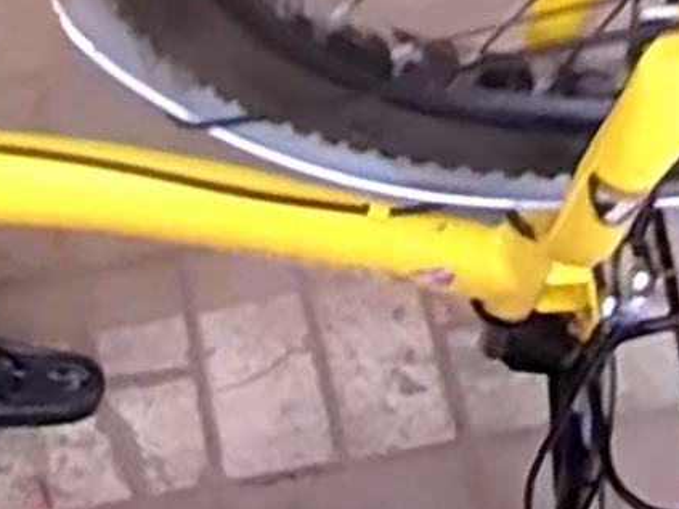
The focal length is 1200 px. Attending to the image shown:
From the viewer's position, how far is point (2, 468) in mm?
949

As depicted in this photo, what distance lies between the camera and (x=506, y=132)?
1.632 ft

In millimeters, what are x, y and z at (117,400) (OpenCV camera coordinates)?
(-181, 120, 982)

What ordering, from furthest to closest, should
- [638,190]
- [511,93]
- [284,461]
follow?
[284,461] > [511,93] > [638,190]

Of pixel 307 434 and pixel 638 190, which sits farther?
pixel 307 434

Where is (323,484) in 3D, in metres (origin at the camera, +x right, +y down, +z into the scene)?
(-0.014, 0.180, 0.967)

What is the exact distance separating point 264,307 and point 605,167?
2.001 ft

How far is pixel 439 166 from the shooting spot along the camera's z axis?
51.1 cm

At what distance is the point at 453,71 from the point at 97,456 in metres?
0.60

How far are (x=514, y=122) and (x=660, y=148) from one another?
8.8cm

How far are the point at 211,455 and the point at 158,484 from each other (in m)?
0.05

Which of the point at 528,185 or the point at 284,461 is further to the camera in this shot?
the point at 284,461

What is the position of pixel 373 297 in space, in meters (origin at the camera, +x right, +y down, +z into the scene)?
(0.027, 0.036, 1.020)

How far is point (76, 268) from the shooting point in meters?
1.01

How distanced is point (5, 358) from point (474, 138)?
1.721ft

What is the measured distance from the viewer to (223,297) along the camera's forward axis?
1.01 m

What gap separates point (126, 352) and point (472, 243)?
441 mm

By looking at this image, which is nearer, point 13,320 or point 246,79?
point 246,79

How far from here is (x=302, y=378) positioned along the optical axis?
0.99m

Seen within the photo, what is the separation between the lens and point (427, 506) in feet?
3.19

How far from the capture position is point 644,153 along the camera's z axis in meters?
0.42

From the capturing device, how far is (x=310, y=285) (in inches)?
39.84

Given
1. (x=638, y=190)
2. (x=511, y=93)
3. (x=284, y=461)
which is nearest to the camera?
(x=638, y=190)
